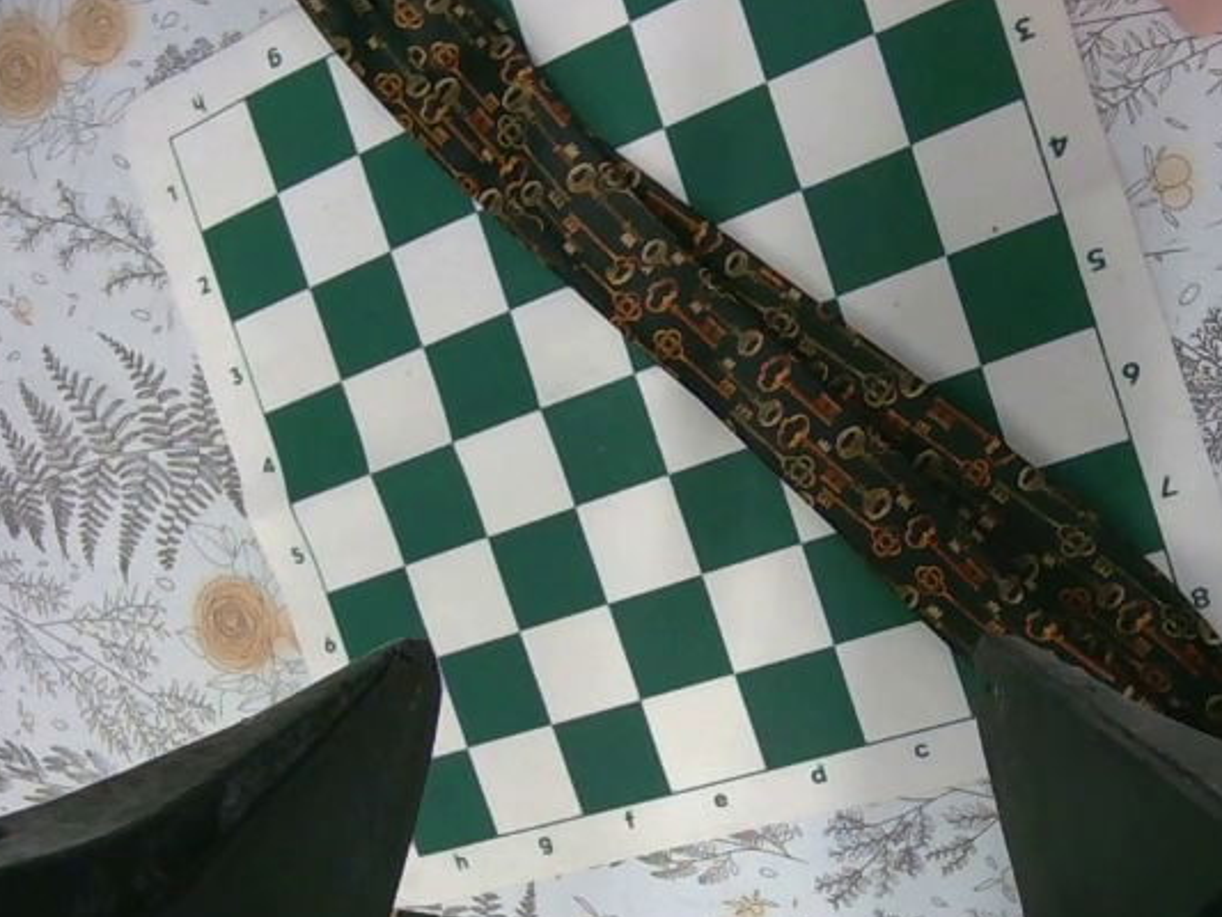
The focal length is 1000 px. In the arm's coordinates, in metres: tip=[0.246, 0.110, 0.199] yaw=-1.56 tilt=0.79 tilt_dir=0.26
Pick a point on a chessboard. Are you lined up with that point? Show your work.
Chessboard: pixel (514, 505)
Spot straight below the gripper: (846, 532)
Gap right in the picture ~ -0.122 m
Gap up in the picture ~ 0.006 m
Picture right, in the arm's axes = (cos(yaw), sin(yaw)) = (cos(-1.56), sin(-1.56)) = (0.011, -1.000)
Picture up, in the arm's axes = (-sin(yaw), cos(yaw)) = (1.000, 0.011)
Move = gap right * picture right + gap up * picture up = -0.122 * (0.011, -1.000) + 0.006 * (1.000, 0.011) = (0.005, 0.122) m
New position = tip + move = (0.246, 0.110) + (0.005, 0.122) = (0.251, 0.232) m
Distance to move = sqrt(0.005**2 + 0.122**2) = 0.122 m
Lined up (within 0.02 m)? 0.122 >= 0.02, so no
